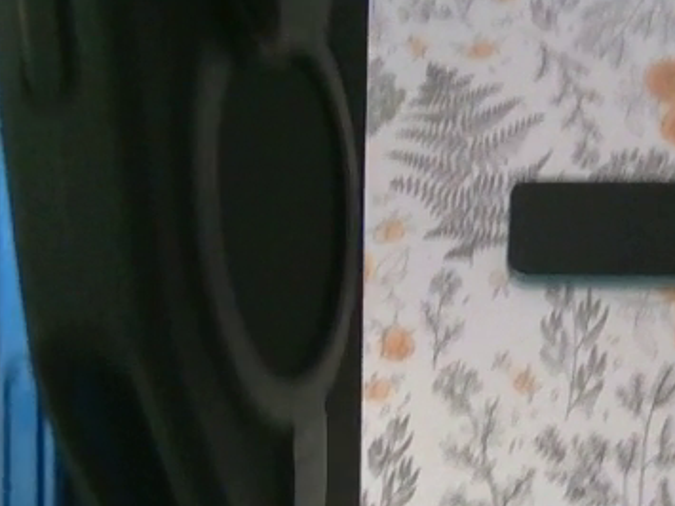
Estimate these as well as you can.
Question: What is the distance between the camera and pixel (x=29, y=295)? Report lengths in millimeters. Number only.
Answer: 75

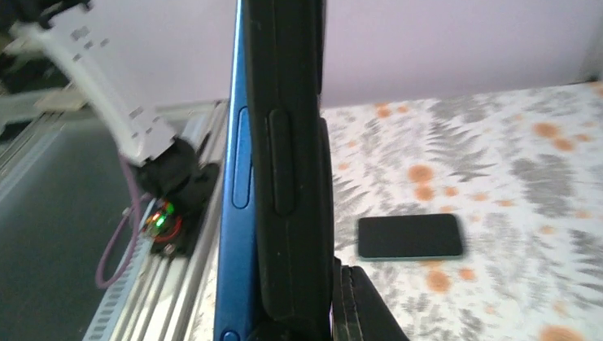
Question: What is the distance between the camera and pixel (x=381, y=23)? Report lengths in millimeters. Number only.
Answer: 654

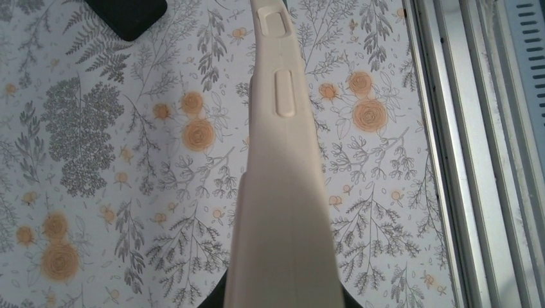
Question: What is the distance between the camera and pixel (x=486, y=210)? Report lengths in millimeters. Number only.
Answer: 301

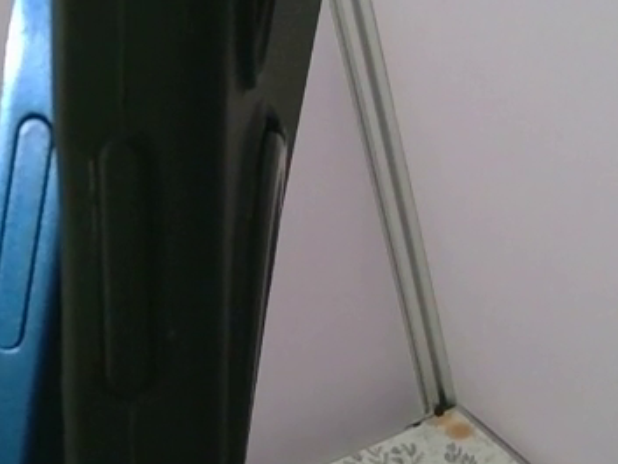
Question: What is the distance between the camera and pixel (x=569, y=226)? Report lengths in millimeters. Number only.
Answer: 577

